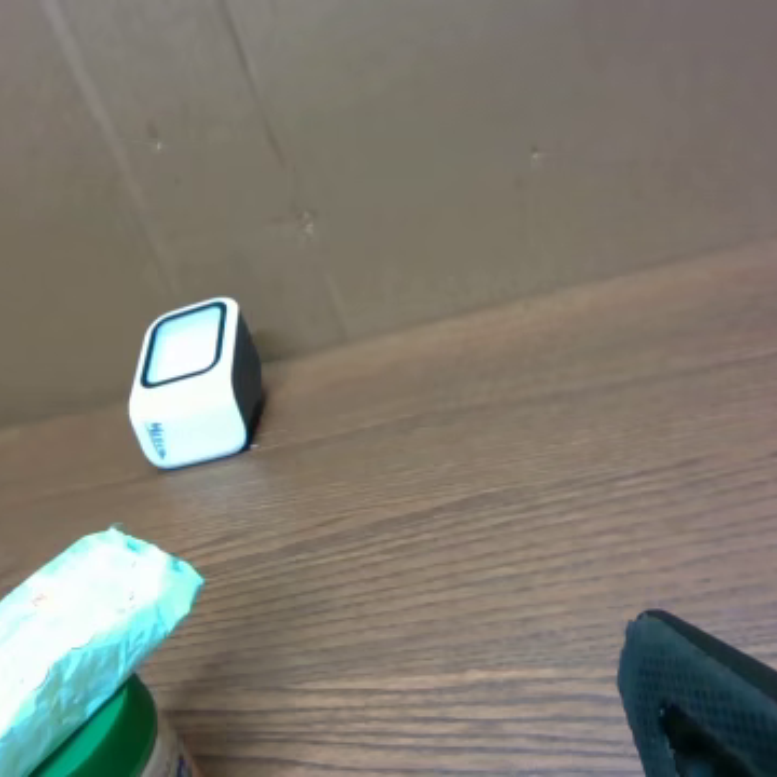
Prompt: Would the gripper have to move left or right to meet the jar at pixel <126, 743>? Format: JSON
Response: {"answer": "left"}

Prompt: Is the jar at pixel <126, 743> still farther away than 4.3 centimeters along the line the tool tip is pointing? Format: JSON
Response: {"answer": true}

